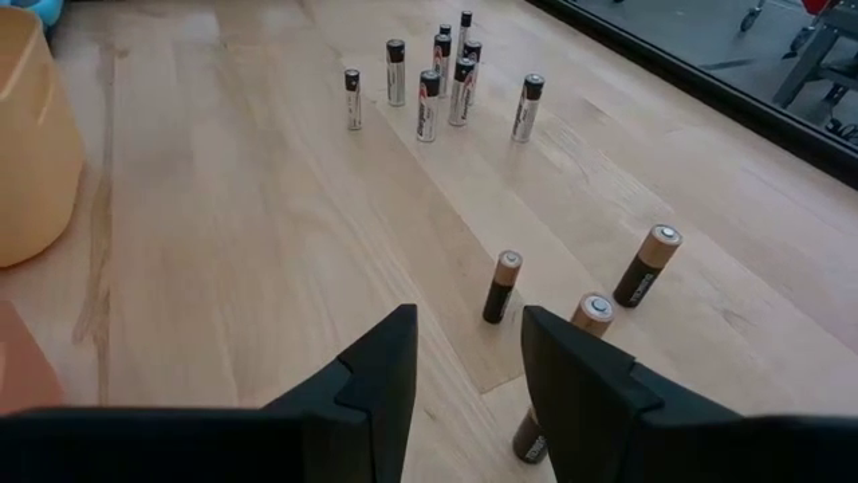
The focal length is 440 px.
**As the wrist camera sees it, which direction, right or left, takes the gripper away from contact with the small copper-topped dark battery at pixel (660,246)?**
Left.

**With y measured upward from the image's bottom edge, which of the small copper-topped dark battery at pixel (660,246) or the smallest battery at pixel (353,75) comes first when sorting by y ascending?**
The small copper-topped dark battery.

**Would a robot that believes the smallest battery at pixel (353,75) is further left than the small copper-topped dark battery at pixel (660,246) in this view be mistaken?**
No.

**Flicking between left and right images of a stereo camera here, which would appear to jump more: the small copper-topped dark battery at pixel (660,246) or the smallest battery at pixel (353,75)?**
The small copper-topped dark battery.

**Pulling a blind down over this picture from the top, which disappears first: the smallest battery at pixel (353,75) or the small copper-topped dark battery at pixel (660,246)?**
The smallest battery.

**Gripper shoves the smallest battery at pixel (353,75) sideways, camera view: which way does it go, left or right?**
Left.

